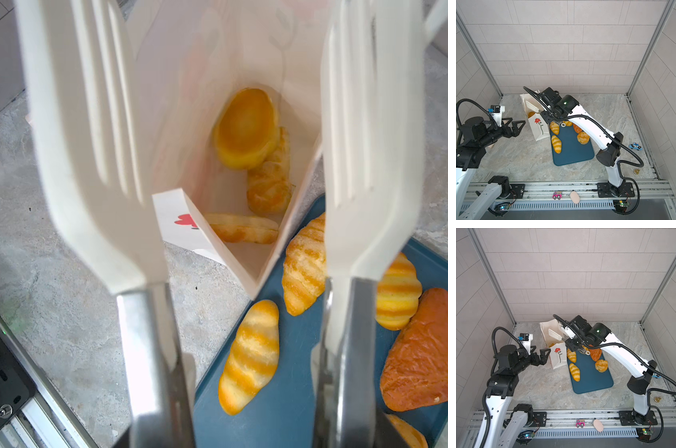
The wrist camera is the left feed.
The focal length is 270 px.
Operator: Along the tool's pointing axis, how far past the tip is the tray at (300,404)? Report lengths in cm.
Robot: 14.8 centimetres
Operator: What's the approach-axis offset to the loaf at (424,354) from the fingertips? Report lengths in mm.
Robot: 149 millimetres
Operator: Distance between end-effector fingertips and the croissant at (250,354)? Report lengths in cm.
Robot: 24.4 centimetres
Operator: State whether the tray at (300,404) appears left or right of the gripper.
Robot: right
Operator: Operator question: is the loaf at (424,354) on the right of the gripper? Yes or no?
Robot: yes
